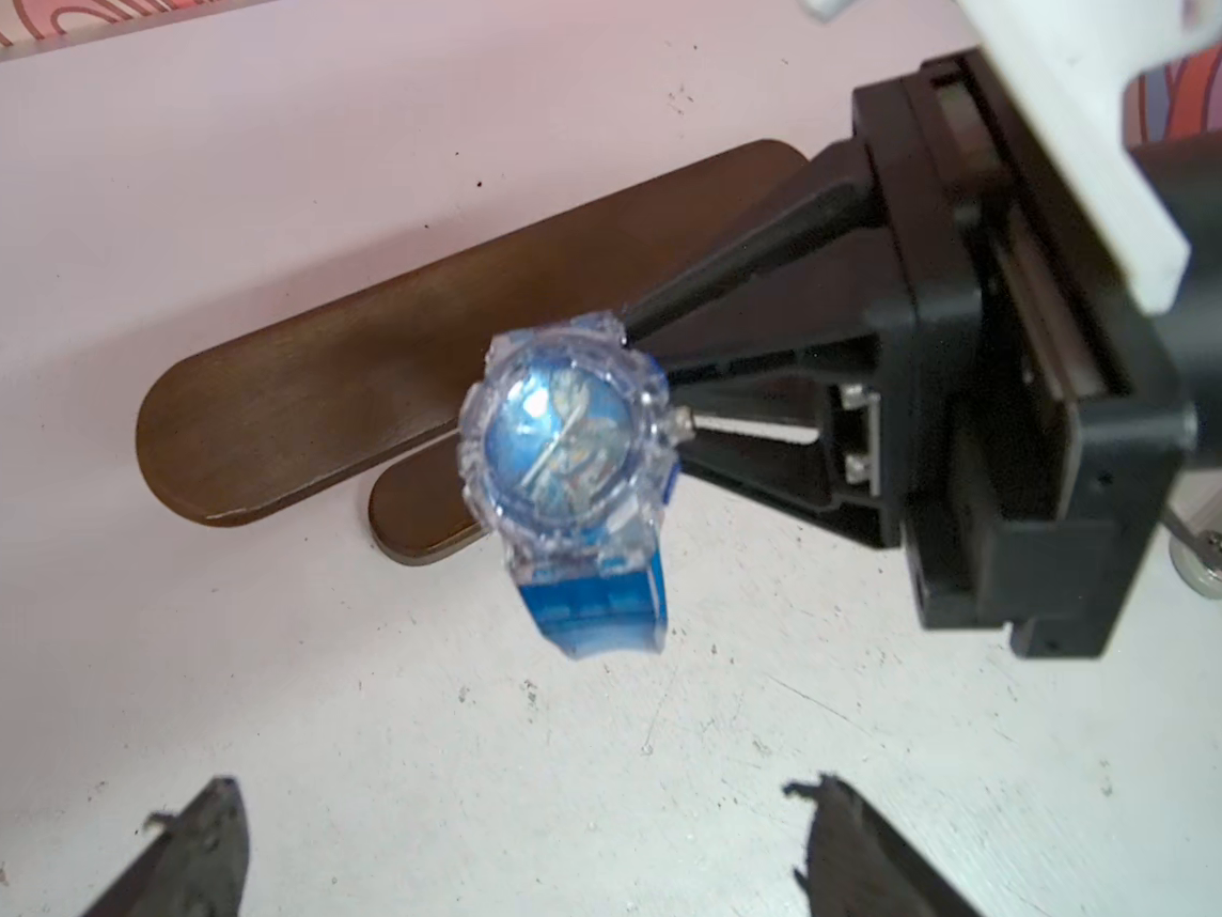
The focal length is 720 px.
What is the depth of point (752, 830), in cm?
31.0
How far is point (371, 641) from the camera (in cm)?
32.2
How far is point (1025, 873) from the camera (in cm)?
31.8
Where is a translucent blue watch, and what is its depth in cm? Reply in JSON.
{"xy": [567, 422], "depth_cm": 12.0}
